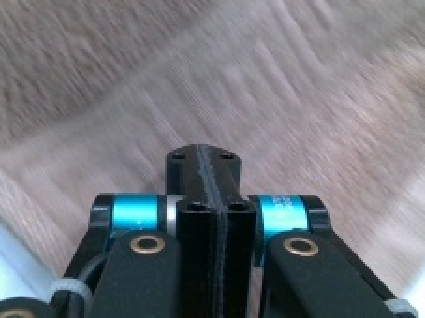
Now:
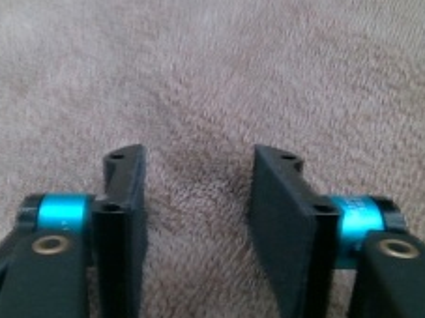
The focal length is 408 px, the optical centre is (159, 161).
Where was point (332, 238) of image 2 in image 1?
on the gripper
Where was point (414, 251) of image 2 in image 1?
on the gripper
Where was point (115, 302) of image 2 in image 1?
on the gripper
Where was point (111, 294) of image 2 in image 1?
on the gripper
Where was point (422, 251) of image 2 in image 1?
on the gripper
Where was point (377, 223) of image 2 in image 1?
on the gripper
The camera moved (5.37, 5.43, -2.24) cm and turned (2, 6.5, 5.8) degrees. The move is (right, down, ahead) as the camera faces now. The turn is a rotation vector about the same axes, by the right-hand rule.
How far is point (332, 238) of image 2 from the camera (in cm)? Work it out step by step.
Match in image 1: it moves with the camera, so can't triangulate
Depth ≈ 7.4 cm
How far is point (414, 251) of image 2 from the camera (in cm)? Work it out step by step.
Match in image 1: it moves with the camera, so can't triangulate
Depth ≈ 7.0 cm
